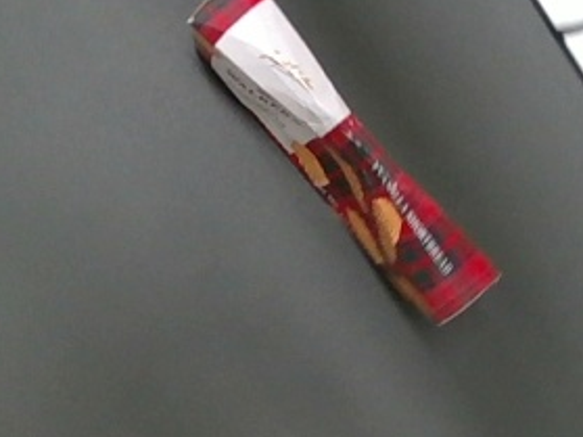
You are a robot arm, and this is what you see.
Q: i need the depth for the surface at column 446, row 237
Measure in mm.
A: About 427 millimetres from the camera.
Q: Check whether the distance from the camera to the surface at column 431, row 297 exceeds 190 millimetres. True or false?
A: True.
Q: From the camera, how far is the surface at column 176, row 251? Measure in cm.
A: Roughly 52.5 centimetres.
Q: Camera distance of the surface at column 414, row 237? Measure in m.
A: Maybe 0.424 metres.
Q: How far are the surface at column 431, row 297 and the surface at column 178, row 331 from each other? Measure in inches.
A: Straight line: 7.0 inches.
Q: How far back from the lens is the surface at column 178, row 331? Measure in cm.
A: Approximately 52.9 centimetres.
